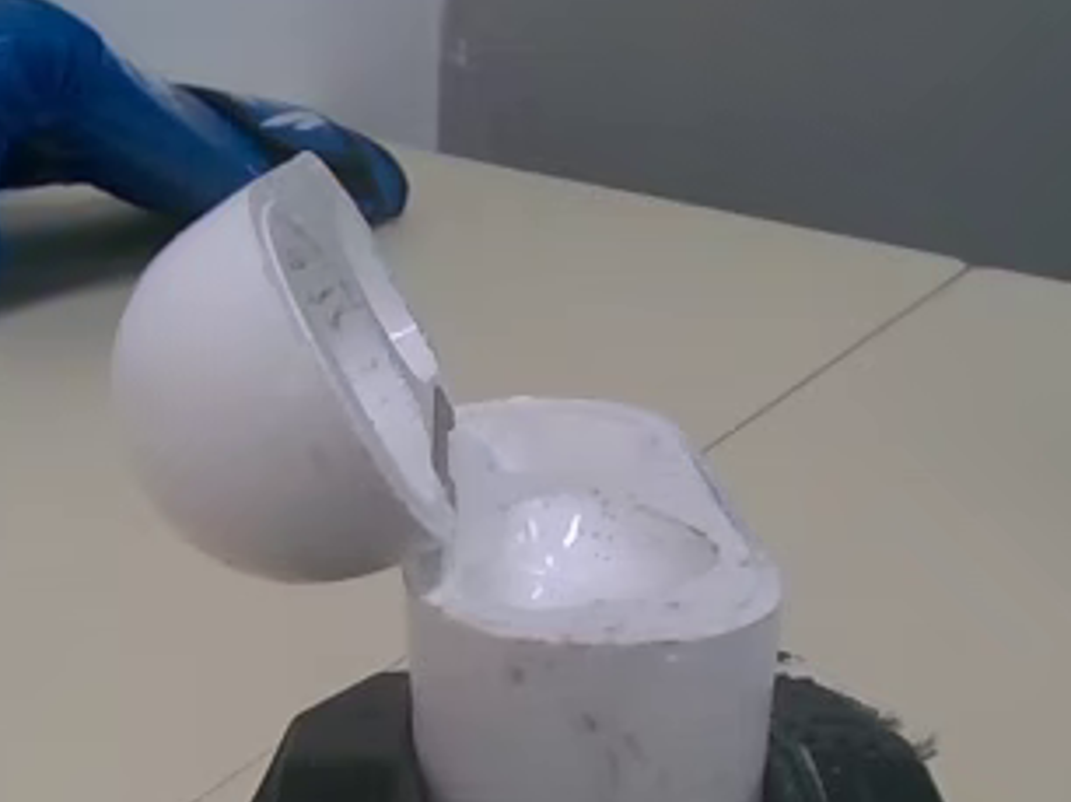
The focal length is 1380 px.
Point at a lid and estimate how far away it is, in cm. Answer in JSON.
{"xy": [281, 397], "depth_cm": 7.1}
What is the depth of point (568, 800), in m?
0.072
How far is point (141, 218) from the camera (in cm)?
66.9
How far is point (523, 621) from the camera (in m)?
0.070
